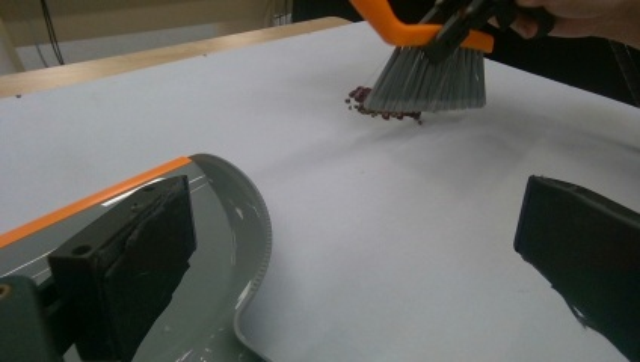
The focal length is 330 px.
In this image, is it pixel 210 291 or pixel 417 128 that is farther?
pixel 417 128

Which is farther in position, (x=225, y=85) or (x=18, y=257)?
(x=225, y=85)

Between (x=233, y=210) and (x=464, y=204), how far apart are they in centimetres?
17.9

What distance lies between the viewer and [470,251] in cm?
22.5

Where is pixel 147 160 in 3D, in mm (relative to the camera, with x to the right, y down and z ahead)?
(-134, -15, 255)

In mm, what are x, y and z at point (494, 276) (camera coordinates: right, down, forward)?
(114, 63, 210)

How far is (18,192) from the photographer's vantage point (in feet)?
0.71

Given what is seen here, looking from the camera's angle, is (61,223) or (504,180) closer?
(61,223)

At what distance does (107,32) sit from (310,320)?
152.8 cm

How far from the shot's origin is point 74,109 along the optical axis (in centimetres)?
29.8

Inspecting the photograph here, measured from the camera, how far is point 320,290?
0.619 feet

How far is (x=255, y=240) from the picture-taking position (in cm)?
18.4

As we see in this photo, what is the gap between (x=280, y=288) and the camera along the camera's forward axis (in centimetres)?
18.6

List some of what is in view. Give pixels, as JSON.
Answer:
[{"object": "beans", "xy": [361, 95]}]

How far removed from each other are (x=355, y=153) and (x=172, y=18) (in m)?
1.46

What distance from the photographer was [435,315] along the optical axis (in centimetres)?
18.5

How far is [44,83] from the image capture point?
34.8 centimetres

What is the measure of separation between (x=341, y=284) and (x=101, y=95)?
0.982 ft
